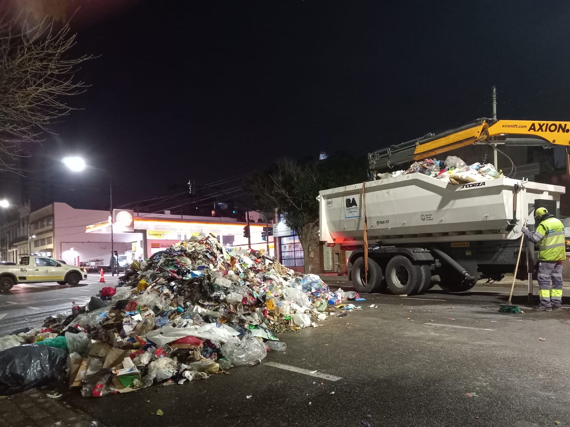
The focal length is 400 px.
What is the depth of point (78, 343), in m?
4.535
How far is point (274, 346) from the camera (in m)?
5.162
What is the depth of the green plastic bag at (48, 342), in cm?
459.8
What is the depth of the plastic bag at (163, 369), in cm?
404.3
